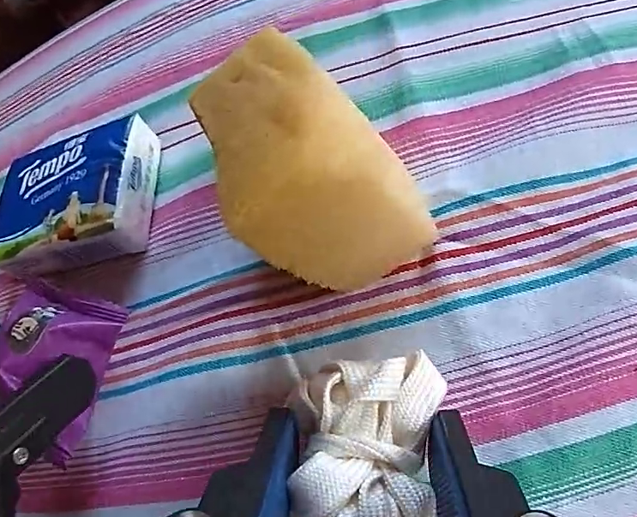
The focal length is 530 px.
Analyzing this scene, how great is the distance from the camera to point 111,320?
165mm

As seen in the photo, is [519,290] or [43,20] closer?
[519,290]

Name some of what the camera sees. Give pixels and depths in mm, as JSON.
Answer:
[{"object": "yellow sponge", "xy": [309, 168], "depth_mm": 105}]

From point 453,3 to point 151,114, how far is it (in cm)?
14.1

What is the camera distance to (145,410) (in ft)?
0.534

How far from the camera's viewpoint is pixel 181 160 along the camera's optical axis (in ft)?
0.682

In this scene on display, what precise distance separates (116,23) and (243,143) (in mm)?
233

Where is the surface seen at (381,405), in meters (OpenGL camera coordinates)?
(0.013, -0.032, -0.110)

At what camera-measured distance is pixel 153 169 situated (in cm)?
20.5

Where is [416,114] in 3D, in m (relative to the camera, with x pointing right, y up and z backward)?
(0.034, 0.051, -0.179)

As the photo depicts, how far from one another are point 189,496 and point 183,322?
5.8cm

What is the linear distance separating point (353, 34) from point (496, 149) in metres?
0.086

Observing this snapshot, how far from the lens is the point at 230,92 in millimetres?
124

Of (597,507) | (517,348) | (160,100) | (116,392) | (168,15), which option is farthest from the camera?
(168,15)

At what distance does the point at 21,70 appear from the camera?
307 mm

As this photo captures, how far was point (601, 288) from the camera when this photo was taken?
0.133m

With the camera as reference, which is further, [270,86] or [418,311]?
[418,311]

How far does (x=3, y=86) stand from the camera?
0.306 metres
